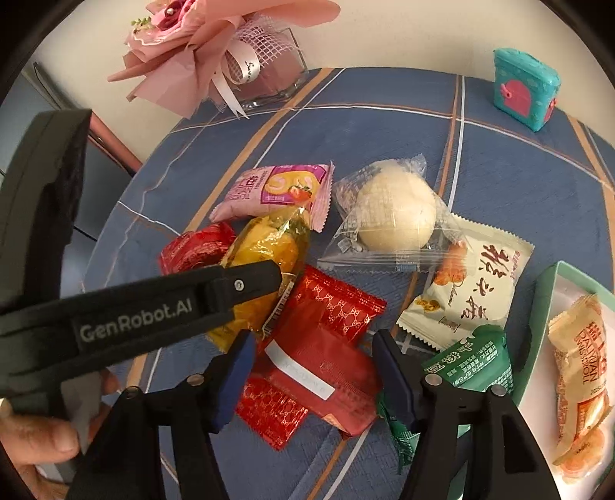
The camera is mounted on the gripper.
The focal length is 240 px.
How far are pixel [233, 178] and pixel [449, 396] from each other (m)? Return JSON.
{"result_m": 0.266}

At which pixel can you see a cream pack, and how far away, in m? Return JSON.
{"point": [473, 292], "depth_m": 0.109}

depth of pixel [299, 171]
I need it in m. Return JSON.
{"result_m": 0.164}

Give the pixel coordinates of a patterned red wrapper. Return JSON.
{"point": [331, 308]}

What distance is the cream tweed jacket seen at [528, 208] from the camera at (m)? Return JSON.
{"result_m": null}

Give the pixel coordinates of a dark red pack. Return JSON.
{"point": [327, 377]}

How far away from the viewer does the green pack sit (m)? Return JSON.
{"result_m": 0.086}

